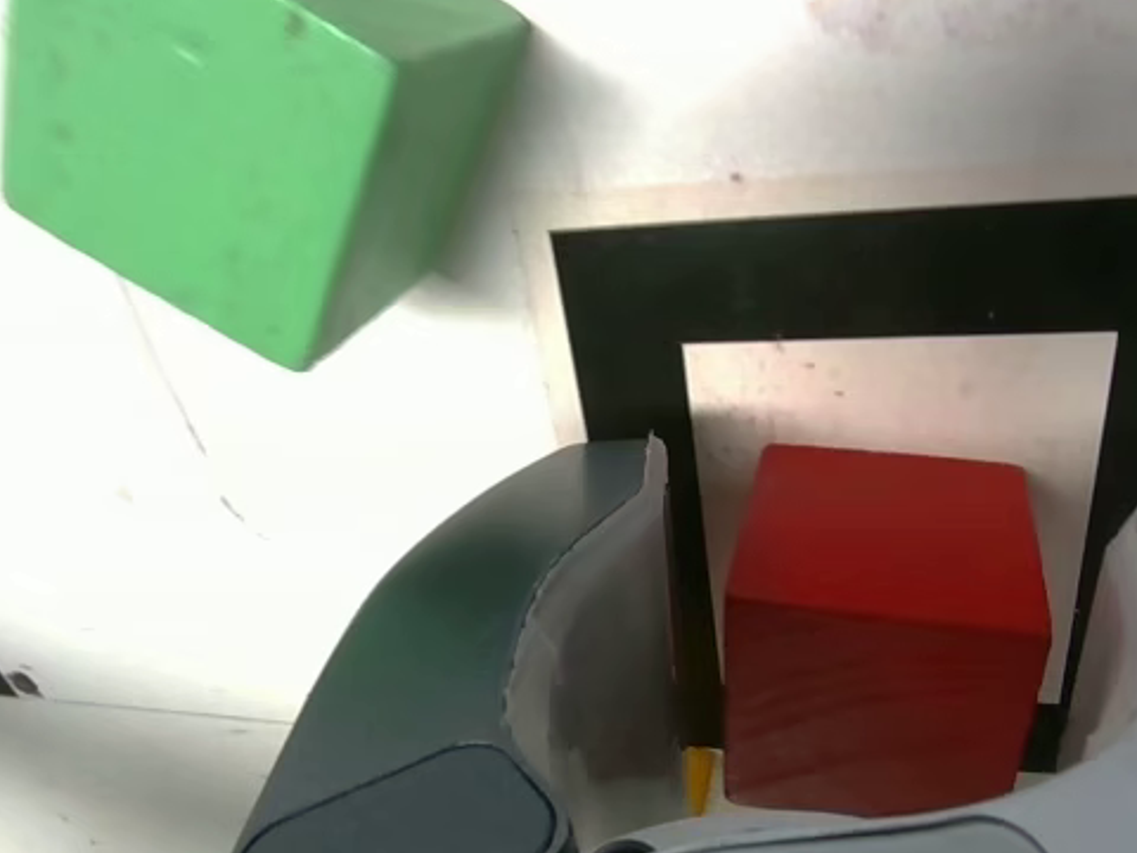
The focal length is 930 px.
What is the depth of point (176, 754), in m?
0.237
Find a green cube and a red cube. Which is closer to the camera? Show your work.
Green cube: pixel (254, 140), depth ~ 9.6 cm
Red cube: pixel (887, 593), depth ~ 11.8 cm
Comparison: 9.6 < 11.8
Closer to the camera: green cube
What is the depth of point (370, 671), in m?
0.085
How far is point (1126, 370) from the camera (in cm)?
12.9
